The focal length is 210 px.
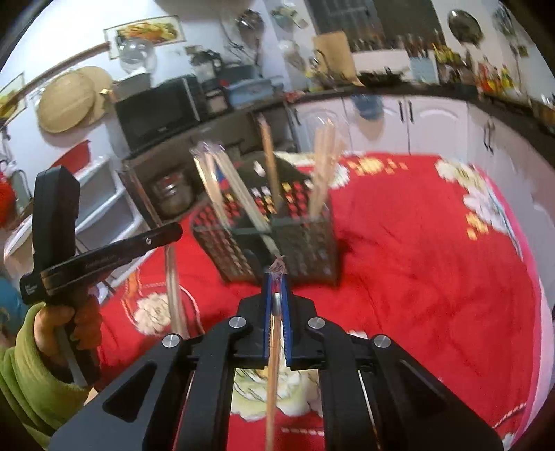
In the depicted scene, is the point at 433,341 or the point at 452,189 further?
the point at 452,189

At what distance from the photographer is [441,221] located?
27.2 cm

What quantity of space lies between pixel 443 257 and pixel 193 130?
1.064 meters

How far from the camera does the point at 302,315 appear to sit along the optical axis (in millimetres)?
83

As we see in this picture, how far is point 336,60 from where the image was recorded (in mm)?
1344

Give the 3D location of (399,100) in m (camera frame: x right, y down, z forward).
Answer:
(0.729, -0.753, 0.928)

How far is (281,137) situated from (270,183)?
1494mm

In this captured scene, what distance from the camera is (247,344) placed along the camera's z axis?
6.8 centimetres

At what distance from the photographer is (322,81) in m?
1.451

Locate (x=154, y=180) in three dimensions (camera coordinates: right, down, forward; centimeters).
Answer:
(-59.0, -23.2, 90.1)

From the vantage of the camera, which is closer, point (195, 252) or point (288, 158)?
point (195, 252)

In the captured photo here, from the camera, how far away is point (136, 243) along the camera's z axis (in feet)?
0.499

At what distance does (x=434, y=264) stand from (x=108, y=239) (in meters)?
1.080

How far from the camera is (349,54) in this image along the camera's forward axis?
4.141ft

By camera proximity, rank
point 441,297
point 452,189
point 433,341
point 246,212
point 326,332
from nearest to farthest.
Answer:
point 326,332
point 433,341
point 441,297
point 246,212
point 452,189

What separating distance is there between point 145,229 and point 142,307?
693mm

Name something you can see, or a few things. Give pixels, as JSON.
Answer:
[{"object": "green sleeve", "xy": [24, 378]}]

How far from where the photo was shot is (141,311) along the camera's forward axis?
12.29 inches
